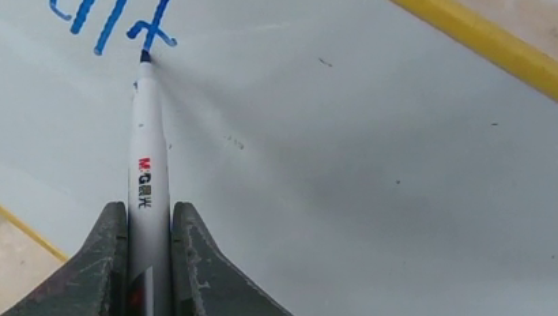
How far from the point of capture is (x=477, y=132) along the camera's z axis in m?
0.15

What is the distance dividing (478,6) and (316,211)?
0.19 meters

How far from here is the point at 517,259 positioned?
16.9cm

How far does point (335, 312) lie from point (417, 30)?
0.372ft

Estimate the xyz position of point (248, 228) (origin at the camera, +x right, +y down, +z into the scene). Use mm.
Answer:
(-11, 24, 208)

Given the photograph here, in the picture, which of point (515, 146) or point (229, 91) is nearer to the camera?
point (515, 146)

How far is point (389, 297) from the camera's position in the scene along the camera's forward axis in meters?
0.20

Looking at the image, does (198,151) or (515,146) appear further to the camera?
(198,151)

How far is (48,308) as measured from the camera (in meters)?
0.08

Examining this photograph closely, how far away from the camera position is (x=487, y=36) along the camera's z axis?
13.6cm

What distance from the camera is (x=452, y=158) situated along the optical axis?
6.22 inches

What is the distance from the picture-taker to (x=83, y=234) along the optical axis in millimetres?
261

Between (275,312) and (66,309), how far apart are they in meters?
0.03

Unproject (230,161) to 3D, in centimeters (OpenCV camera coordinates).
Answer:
(-1.6, 0.1, 19.1)

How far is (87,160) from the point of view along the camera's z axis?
22.4cm

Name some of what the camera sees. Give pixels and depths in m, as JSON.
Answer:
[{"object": "marker", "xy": [146, 138], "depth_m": 0.148}, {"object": "whiteboard", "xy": [411, 173], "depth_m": 0.165}]

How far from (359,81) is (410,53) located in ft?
0.05
